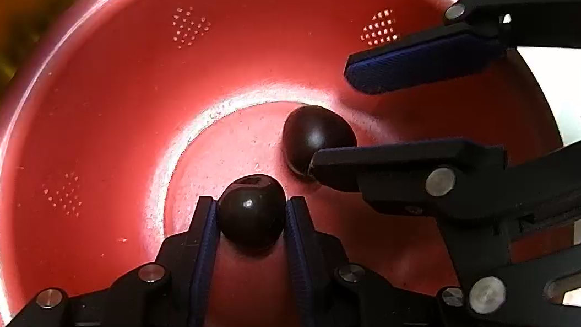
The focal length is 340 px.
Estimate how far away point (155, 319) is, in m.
0.065
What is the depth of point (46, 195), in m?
0.093
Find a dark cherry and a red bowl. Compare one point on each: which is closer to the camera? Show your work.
Dark cherry: pixel (253, 202), depth ≈ 11.0 cm
Red bowl: pixel (161, 90), depth ≈ 13.3 cm
Comparison: 11.0 < 13.3
Answer: dark cherry
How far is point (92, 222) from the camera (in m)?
0.110
